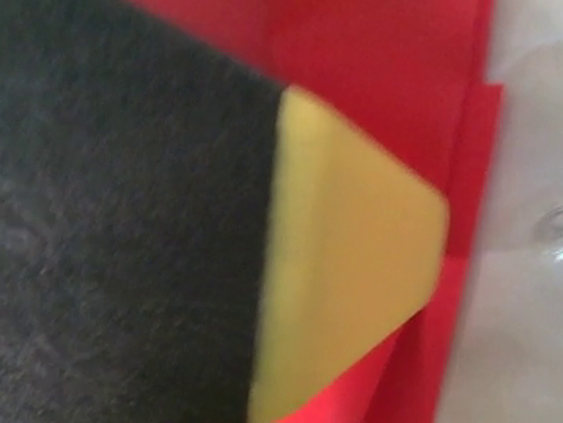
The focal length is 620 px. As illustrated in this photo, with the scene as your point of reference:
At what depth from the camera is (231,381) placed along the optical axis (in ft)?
0.198

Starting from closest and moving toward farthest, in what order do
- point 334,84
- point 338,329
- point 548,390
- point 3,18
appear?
1. point 3,18
2. point 338,329
3. point 548,390
4. point 334,84

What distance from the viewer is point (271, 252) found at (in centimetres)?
6.0

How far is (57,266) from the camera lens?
0.173 feet

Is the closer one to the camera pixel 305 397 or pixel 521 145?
pixel 305 397

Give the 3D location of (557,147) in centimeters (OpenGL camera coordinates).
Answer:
(4.1, 0.9, -9.4)

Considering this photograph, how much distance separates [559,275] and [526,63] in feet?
0.106

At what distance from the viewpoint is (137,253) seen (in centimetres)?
5.5

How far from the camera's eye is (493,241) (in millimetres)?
98

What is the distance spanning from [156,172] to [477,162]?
62mm

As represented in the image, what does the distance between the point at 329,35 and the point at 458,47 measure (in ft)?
0.082

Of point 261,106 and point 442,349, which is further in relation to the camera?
point 442,349

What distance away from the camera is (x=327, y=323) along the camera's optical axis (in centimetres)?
6.8

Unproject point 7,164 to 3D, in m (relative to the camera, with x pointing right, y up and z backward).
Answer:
(-0.022, 0.004, -0.050)

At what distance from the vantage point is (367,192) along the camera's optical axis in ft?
0.230

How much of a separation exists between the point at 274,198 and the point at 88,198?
17mm

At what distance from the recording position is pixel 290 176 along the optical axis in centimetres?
6.0

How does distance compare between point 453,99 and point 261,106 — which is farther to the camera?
point 453,99

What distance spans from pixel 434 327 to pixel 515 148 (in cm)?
3.1

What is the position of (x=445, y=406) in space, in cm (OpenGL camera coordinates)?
(2.7, -3.2, -10.0)

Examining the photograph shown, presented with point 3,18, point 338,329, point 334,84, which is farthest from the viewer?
point 334,84

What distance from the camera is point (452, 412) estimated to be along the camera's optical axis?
0.100 metres
